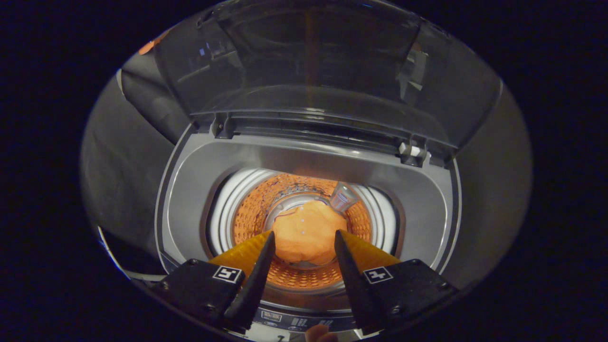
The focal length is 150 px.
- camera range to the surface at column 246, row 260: 8.8 cm
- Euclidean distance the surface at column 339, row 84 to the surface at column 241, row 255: 18.2 cm
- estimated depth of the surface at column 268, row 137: 16.1 cm
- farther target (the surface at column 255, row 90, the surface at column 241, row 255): the surface at column 255, row 90
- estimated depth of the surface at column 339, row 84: 11.1 cm
